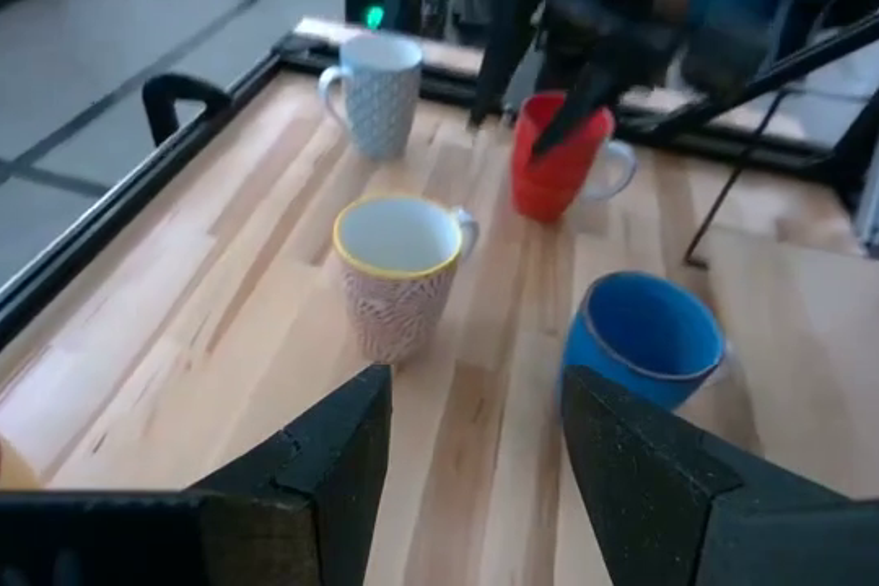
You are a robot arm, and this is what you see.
Measuring how far the blue mug near column 645, row 339 is from the yellow-rimmed patterned mug near column 406, row 238, with the tape's end hooked on the blue mug near column 645, row 339, which way does the tape run across the photo: right or left?
Left.
Taking error as where the robot ended minus where it should be, in image x increasing rightward: if it should be at the blue mug near column 645, row 339 but ended at the yellow-rimmed patterned mug near column 406, row 238, is the error negative or positive?
Negative.
